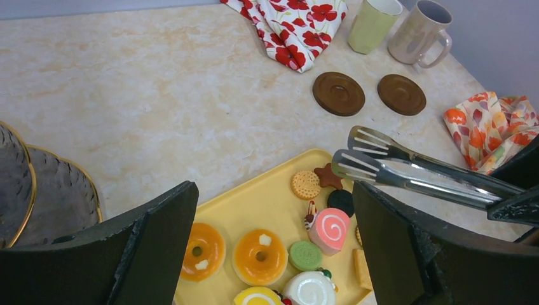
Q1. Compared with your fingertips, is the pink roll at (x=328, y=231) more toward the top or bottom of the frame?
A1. bottom

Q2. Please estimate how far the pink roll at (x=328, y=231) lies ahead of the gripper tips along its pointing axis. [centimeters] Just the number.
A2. 7.7

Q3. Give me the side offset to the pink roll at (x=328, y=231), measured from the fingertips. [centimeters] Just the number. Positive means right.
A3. 7.4

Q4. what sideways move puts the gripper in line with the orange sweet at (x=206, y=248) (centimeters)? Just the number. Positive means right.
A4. -8.1

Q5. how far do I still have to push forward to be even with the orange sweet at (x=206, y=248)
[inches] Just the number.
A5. 1.7

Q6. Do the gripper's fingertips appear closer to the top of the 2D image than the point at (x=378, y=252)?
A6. yes

